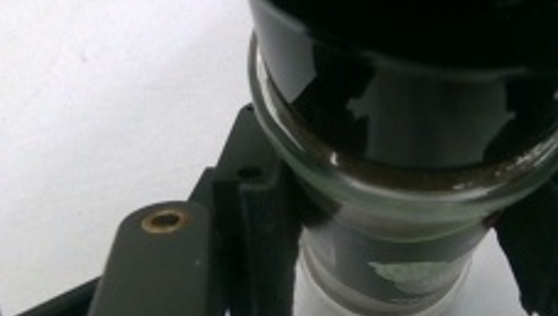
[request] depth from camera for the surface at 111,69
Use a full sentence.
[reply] Measured from the camera, the surface at 111,69 is 0.188 meters away.
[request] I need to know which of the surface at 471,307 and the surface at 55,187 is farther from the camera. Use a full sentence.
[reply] Comparing the surface at 55,187 and the surface at 471,307, the more distant object is the surface at 55,187.
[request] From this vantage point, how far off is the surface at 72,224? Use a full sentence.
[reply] Relative to the camera, the surface at 72,224 sits at a depth of 0.161 meters.
